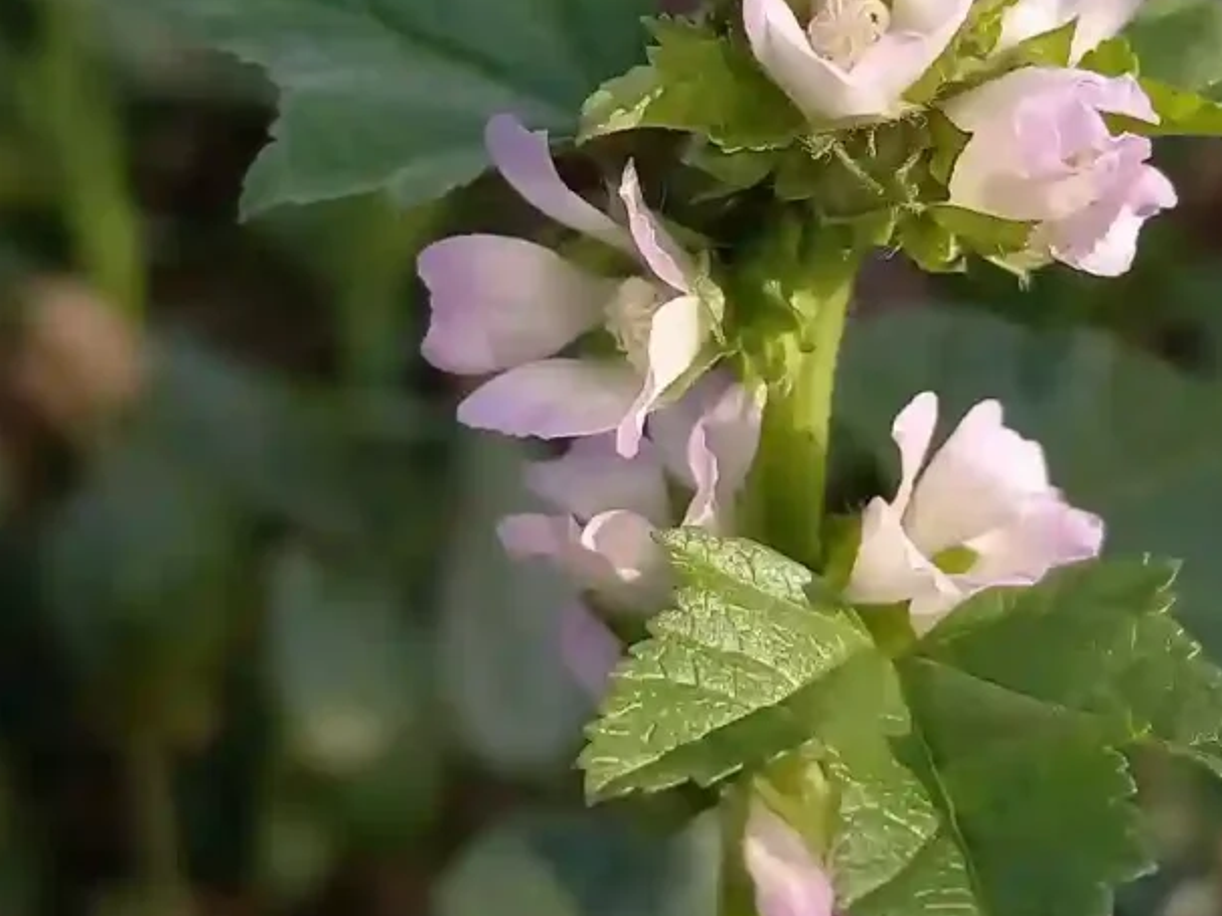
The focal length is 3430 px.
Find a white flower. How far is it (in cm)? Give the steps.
Pixel: (562, 309)
Opposite edges: (488, 125), (653, 407)
Apparent size = √((653 − 488)² + (407 − 125)²) = 327 px
Physical size ≈ 1.7 cm
Depth = focal length × physical size ÷ apparent size = 3430 × 1.7 ÷ 327 = 17.8 cm
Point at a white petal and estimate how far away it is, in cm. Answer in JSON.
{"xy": [504, 304], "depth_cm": 18.3}
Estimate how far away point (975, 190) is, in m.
0.174
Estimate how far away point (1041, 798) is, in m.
0.173
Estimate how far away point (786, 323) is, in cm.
18.2
